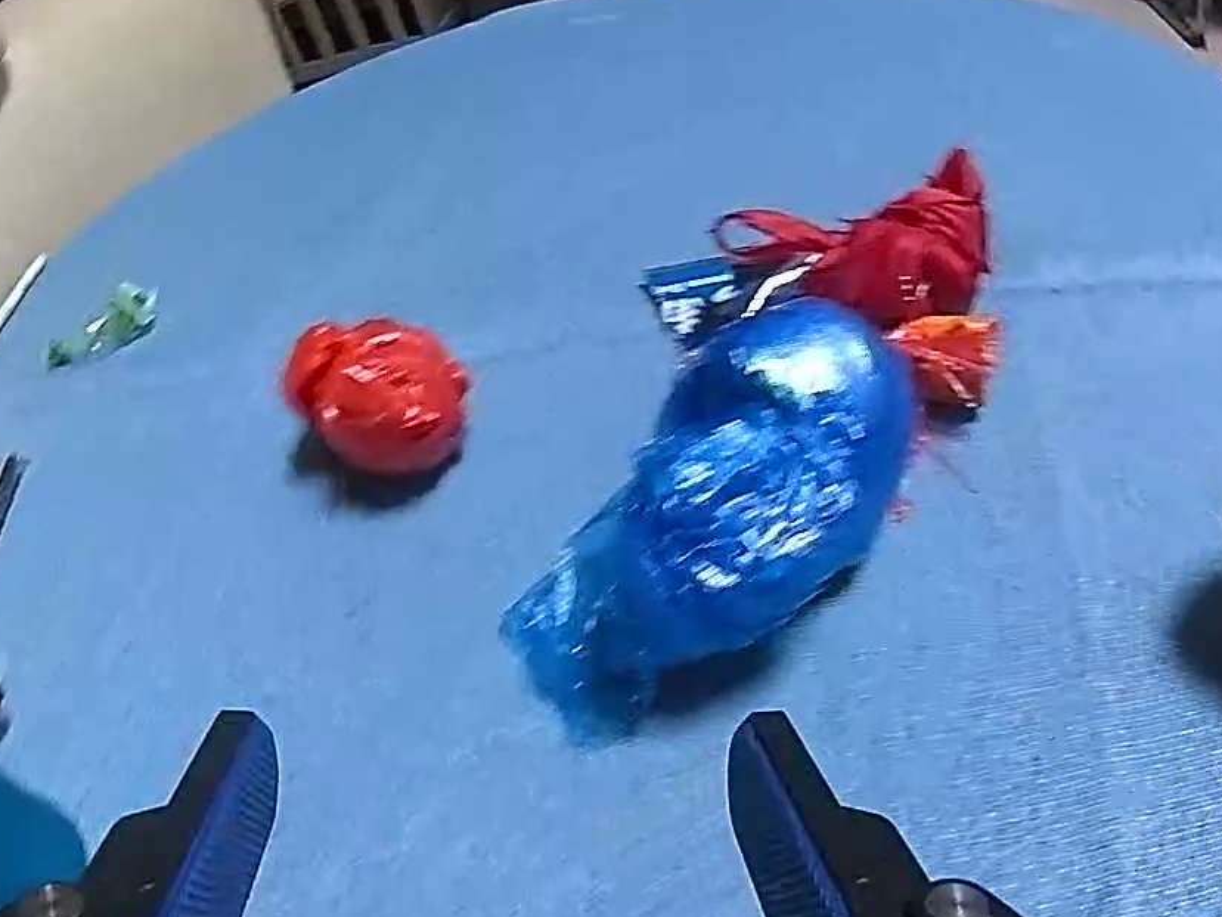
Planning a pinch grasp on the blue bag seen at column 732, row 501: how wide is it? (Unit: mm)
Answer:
54 millimeters
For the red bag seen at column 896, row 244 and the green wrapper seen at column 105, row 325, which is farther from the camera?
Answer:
the green wrapper
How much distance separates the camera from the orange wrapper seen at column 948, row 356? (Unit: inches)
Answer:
9.6 inches
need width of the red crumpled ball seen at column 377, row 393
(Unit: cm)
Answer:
6.3 centimeters
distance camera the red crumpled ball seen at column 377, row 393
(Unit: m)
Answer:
0.284 meters
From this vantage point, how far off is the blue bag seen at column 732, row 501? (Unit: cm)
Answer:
19.7 centimeters
